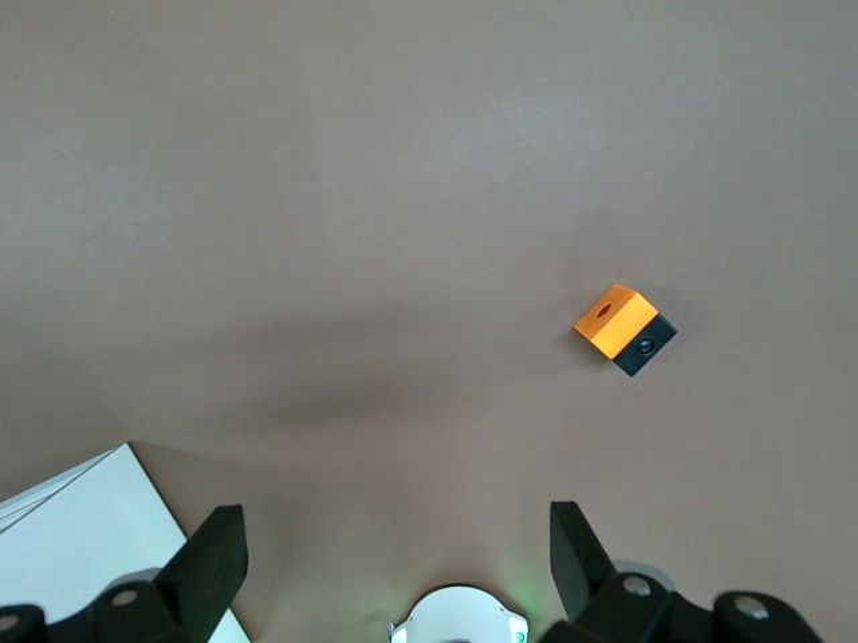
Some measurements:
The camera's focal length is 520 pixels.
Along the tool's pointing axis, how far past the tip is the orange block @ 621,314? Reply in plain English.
38.8 cm more.
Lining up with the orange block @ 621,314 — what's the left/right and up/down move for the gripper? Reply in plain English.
21.5 cm right and 2.5 cm up, roughly.
